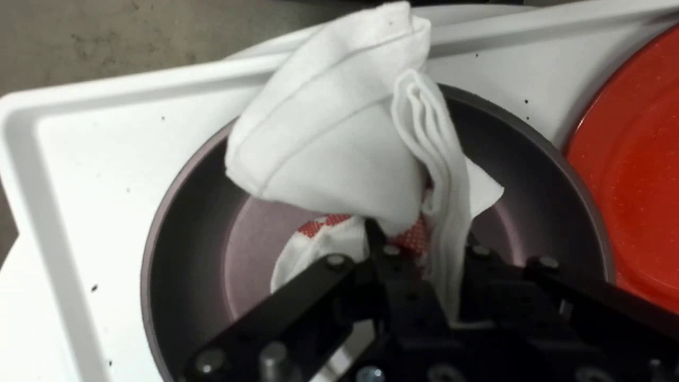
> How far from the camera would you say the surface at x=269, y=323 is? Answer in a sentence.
I'd say 95 mm.
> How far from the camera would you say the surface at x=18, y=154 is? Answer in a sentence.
I'd say 296 mm.
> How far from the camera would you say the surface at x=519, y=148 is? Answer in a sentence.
I'd say 245 mm.
